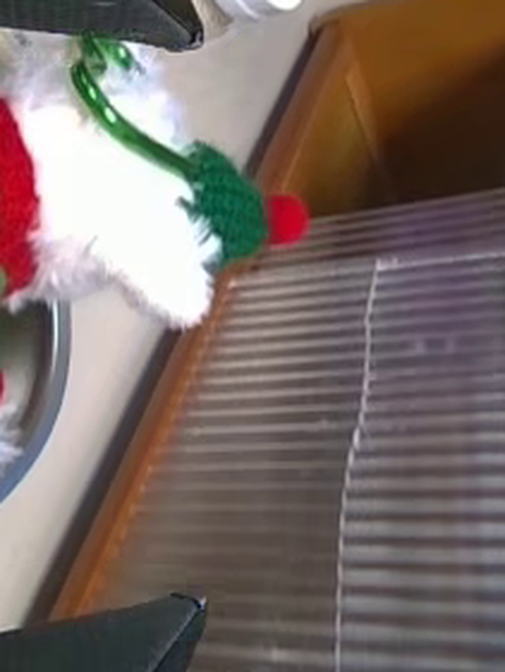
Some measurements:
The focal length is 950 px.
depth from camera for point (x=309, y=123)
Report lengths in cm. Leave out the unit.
45.0
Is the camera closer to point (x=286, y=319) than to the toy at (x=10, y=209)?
No.
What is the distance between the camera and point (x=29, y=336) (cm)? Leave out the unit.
25.0
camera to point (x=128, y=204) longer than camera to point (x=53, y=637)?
Yes.
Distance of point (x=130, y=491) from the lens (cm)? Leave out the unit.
31.2
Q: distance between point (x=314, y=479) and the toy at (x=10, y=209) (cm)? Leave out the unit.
14.1
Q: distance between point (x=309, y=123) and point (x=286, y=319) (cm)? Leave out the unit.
14.1
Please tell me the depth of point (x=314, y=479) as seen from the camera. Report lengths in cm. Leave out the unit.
29.0
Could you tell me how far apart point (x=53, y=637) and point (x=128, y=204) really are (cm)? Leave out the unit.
11.6
